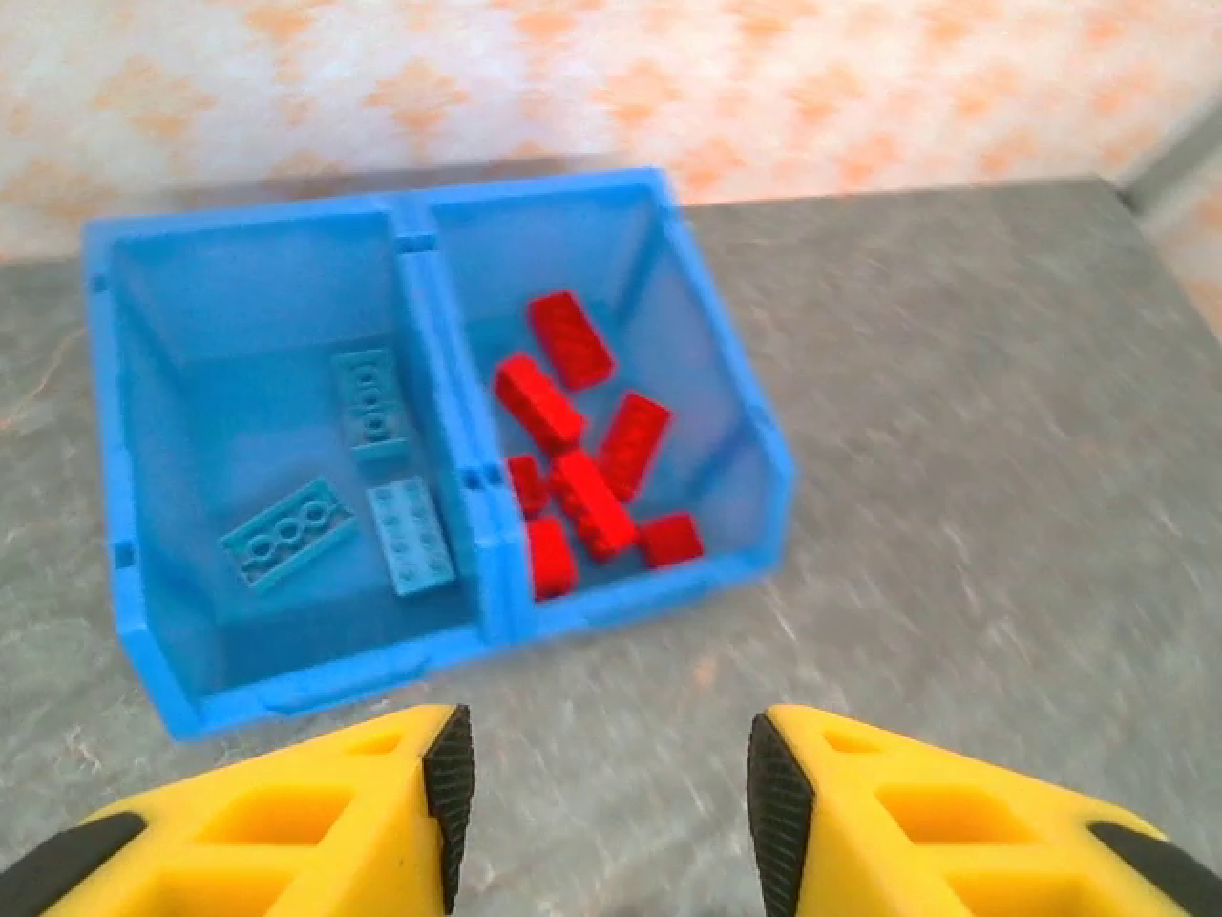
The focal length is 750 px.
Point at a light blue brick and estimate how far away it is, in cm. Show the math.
Position in the image: (409, 530)
Endpoints: (395, 481), (426, 589)
Size in the image = sqrt((426 - 395)**2 + (589 - 481)**2) = 112 px
Physical size ~ 6.5 cm
Distance = focal length * physical size / size in the image = 750 * 6.5 / 112 = 43.5 cm
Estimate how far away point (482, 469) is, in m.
0.341
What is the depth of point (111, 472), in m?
0.307
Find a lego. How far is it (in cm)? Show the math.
Position in the image: (302, 524)
Endpoints: (238, 568), (339, 503)
Size in the image = sqrt((339 - 238)**2 + (568 - 503)**2) = 120 px
Physical size ~ 6.1 cm
Distance = focal length * physical size / size in the image = 750 * 6.1 / 120 = 38.1 cm
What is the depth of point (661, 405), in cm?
47.8
